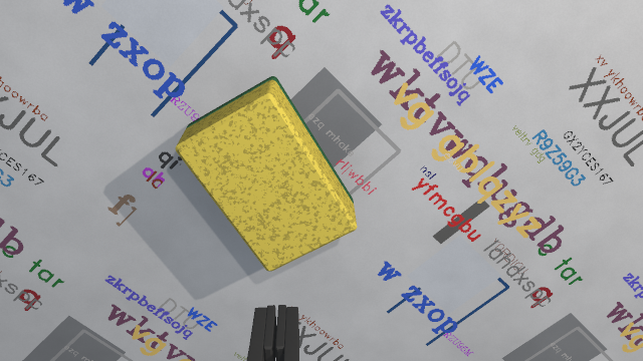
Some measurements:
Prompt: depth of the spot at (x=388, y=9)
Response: Approximately 0.274 m.

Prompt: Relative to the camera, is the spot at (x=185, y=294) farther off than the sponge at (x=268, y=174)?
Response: Yep.

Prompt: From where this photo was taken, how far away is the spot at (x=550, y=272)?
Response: Approximately 0.347 m.

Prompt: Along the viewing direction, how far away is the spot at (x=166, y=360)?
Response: Approximately 0.374 m.

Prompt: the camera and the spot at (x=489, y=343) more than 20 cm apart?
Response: Yep.

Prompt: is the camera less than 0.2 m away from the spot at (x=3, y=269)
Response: Nope.

